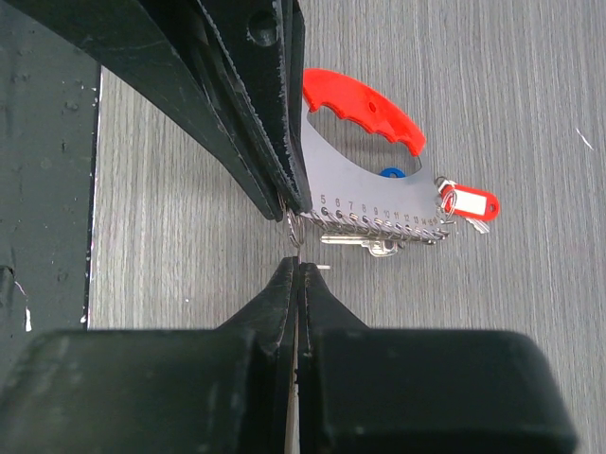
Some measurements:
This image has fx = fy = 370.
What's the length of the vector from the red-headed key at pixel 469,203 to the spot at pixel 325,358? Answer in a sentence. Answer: The estimated distance from the spot at pixel 325,358 to the red-headed key at pixel 469,203 is 10.7 in.
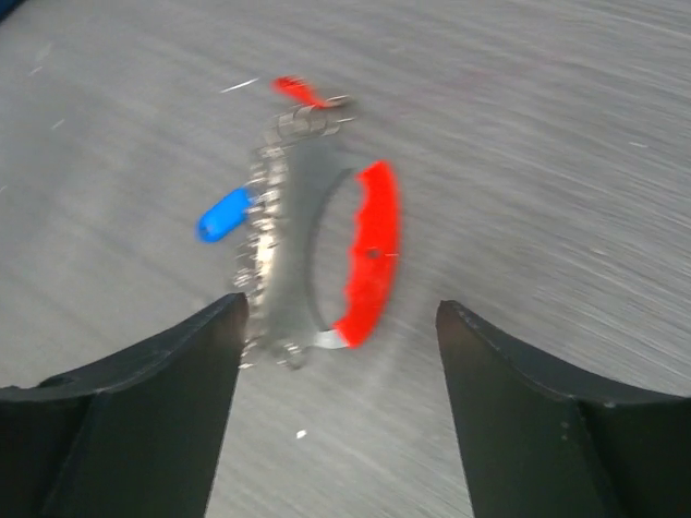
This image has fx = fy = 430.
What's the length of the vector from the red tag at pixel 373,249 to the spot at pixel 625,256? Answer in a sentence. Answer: The estimated distance from the spot at pixel 625,256 to the red tag at pixel 373,249 is 5.5 in.
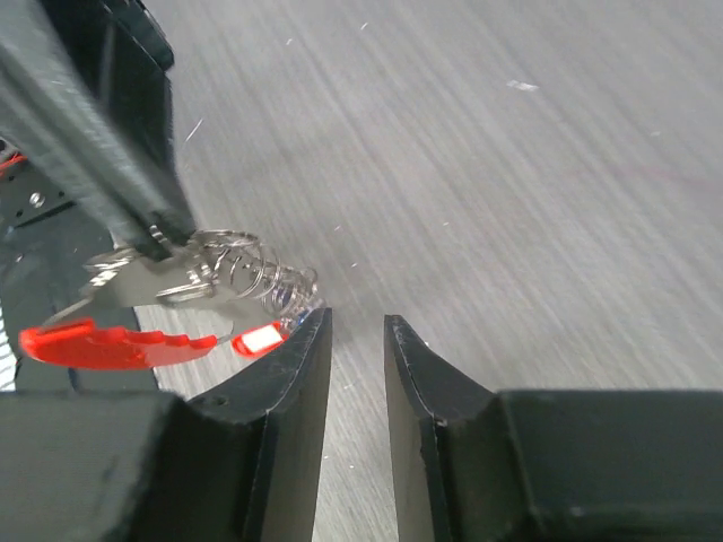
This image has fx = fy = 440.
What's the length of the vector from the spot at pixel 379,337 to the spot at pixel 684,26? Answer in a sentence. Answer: The estimated distance from the spot at pixel 684,26 to the spot at pixel 379,337 is 14.8 in.
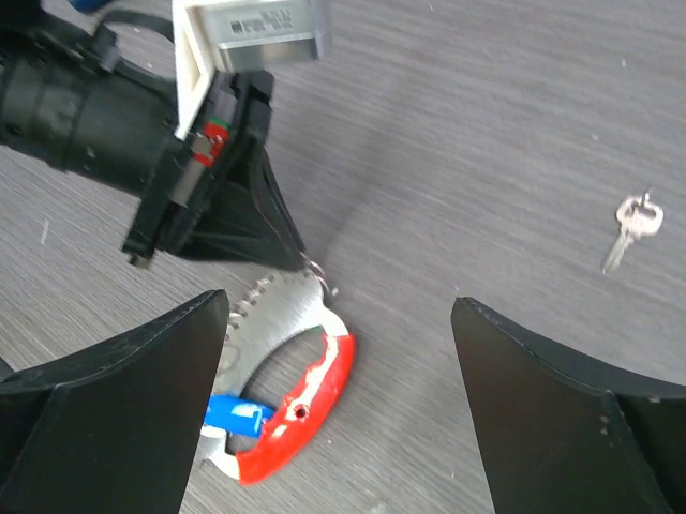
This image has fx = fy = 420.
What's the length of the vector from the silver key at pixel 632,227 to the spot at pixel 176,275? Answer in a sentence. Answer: The estimated distance from the spot at pixel 176,275 to the silver key at pixel 632,227 is 12.6 in.
